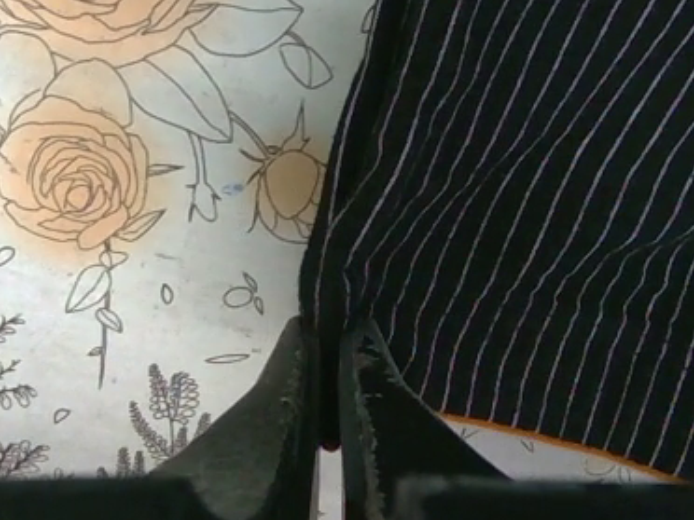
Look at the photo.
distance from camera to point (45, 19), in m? 0.126
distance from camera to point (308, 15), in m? 0.132
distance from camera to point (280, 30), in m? 0.132
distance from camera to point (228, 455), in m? 0.083
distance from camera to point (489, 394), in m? 0.172
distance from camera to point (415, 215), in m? 0.151
